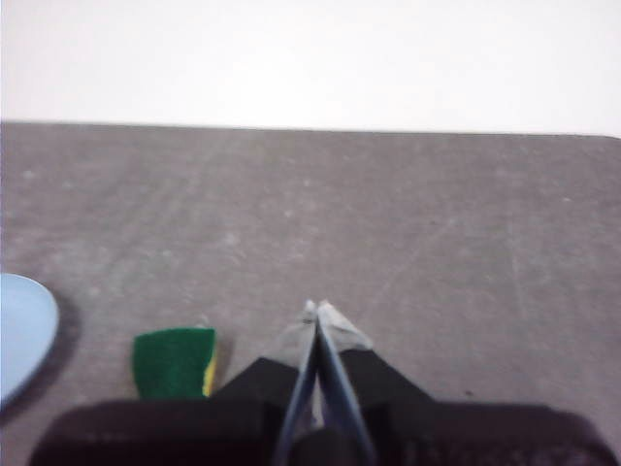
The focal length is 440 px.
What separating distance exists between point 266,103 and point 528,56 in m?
0.438

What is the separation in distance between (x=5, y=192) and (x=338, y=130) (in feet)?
1.726

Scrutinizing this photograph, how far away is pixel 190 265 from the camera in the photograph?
49.3cm

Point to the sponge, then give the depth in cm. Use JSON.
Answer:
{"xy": [174, 362], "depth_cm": 34.5}

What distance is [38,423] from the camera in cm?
34.0

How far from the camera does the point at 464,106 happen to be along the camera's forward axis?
757 millimetres

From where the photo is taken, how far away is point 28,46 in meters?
0.753

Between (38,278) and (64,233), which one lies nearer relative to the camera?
(38,278)

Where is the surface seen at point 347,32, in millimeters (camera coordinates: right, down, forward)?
(47, -318, 701)

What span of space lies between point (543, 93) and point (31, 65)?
2.906 feet

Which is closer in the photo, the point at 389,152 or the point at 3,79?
the point at 389,152

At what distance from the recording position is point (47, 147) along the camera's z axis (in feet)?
2.426

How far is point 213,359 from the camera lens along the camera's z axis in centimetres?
37.0

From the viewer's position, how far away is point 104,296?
0.453 meters

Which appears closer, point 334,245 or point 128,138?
point 334,245

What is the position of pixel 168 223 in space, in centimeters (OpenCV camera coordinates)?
(-19.1, -1.0, 55.9)

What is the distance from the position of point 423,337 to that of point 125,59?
678 millimetres

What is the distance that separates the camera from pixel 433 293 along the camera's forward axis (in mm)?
454
